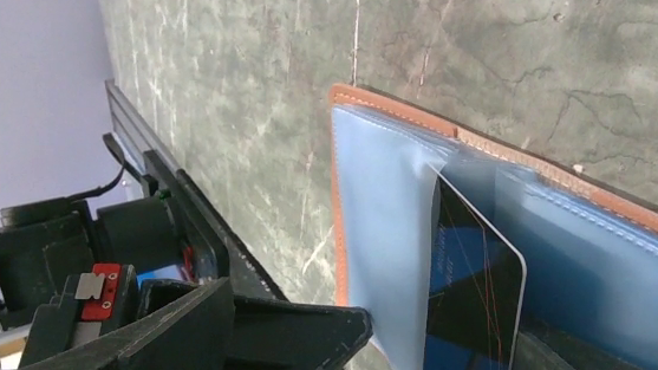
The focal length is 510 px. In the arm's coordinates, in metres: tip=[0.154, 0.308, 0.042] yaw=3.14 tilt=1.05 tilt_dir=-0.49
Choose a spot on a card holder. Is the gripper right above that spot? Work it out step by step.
Card holder: at (653, 300)
Going straight down, the gripper lands at: (422, 267)
Gap right in the picture ~ 0.068 m
Gap up in the picture ~ 0.023 m (measured parallel to the ground, though from here the point appears below the landing spot)
Picture right, in the arm's axes = (cos(yaw), sin(yaw)) = (cos(3.14), sin(3.14)) = (-1.000, 0.002)
Picture up, in the arm's axes = (-sin(yaw), cos(yaw)) = (-0.002, -1.000)
Move = gap right * picture right + gap up * picture up = 0.068 * (-1.000, 0.002) + 0.023 * (-0.002, -1.000) = (-0.068, -0.023) m
Target = tip + move = (0.154, 0.308) + (-0.068, -0.023) = (0.086, 0.285) m
Distance to move = sqrt((-0.068)**2 + (-0.023)**2) = 0.072 m
Lined up (within 0.02 m)? 0.072 >= 0.02, so no
